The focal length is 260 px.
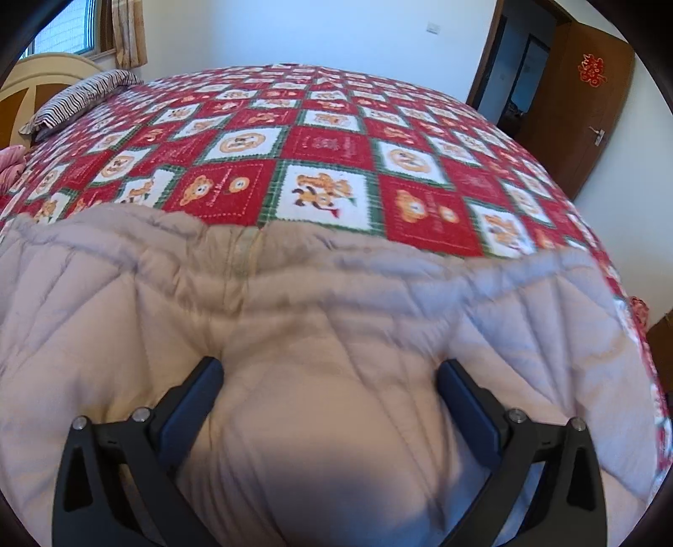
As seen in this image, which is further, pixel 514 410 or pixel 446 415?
pixel 446 415

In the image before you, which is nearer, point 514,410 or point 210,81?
point 514,410

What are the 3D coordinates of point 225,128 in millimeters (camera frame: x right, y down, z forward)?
(-138, -212, 277)

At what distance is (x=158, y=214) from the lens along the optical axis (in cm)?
14.5

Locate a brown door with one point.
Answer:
[585,110]

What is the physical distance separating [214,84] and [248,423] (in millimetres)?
759

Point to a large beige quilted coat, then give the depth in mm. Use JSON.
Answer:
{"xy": [337, 337], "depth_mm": 106}

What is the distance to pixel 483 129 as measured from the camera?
48.3 cm

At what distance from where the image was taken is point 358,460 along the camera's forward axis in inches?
2.78

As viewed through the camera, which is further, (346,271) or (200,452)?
(346,271)

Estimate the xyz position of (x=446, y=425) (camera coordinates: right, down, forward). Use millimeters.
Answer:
(48, 56, 86)

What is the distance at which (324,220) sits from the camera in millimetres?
189

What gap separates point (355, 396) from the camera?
0.088 meters

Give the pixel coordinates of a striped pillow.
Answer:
(80, 97)

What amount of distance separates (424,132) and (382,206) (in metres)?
0.273

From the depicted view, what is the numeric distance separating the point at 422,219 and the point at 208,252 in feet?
0.564

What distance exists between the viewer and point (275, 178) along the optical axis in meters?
0.212

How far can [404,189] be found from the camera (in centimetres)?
23.1

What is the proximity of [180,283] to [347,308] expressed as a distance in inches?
3.49

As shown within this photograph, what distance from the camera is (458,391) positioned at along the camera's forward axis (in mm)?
85
